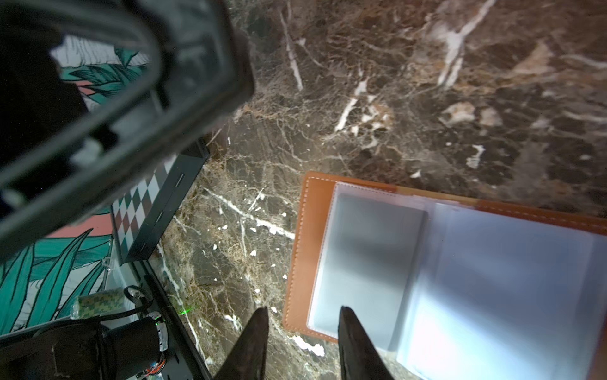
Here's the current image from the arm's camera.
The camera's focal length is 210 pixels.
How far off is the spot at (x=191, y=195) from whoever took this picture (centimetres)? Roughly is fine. 30 cm
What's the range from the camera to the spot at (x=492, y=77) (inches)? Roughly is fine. 5 in
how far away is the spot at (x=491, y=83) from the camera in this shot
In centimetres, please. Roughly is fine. 12 cm
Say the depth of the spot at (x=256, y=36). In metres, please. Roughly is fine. 0.23 m
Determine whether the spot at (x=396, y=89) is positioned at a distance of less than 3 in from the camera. No
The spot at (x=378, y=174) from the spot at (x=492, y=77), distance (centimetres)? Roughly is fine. 8 cm
